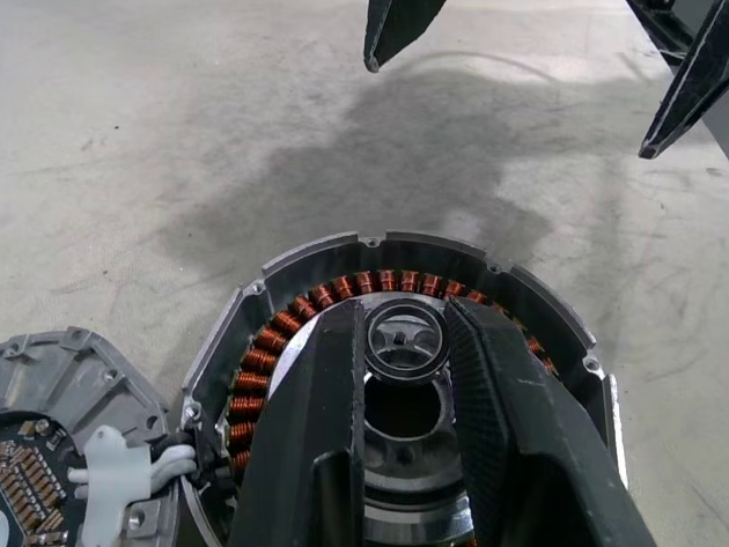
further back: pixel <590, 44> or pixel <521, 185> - Pixel <590, 44>
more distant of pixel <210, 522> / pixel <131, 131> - Pixel <131, 131>
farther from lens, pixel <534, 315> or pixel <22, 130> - Pixel <22, 130>
